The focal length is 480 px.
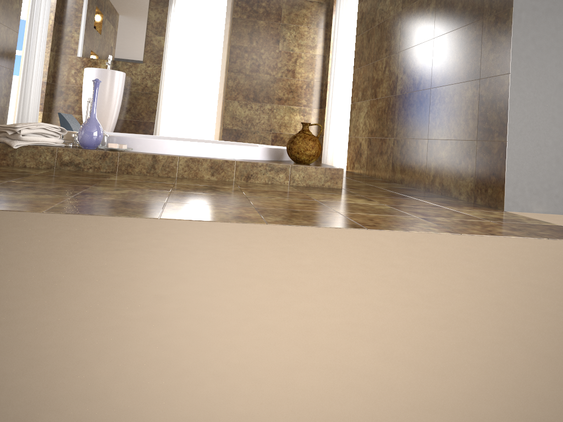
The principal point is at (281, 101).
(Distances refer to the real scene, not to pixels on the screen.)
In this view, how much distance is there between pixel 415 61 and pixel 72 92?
4118 mm

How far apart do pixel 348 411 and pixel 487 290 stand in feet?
1.95

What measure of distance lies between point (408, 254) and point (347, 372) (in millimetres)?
719

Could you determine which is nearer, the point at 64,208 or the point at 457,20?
the point at 64,208

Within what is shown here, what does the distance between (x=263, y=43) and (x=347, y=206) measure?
4.30 m

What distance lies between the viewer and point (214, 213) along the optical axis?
1614 mm

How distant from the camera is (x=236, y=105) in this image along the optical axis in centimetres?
605

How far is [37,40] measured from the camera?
4.91m

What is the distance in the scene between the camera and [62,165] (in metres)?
2.65

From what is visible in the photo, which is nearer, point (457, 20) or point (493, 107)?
point (493, 107)

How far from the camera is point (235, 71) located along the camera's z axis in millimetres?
6076

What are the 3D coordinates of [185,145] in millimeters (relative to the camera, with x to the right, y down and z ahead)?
(-589, 266, 2902)

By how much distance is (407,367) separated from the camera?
0.59m

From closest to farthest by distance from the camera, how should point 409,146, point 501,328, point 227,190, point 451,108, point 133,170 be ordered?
1. point 501,328
2. point 227,190
3. point 133,170
4. point 451,108
5. point 409,146

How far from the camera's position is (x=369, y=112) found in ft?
14.7

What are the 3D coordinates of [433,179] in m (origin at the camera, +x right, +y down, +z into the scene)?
(1.02, 0.52, 3.17)

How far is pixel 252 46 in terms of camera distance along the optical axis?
242 inches

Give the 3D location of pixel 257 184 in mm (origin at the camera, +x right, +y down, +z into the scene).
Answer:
(-137, 476, 2719)

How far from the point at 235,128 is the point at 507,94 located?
3970 mm

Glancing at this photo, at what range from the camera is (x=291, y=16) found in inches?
246

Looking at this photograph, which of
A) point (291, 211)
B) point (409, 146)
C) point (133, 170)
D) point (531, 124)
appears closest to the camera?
point (291, 211)

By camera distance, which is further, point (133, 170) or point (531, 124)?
point (133, 170)

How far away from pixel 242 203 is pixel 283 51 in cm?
443
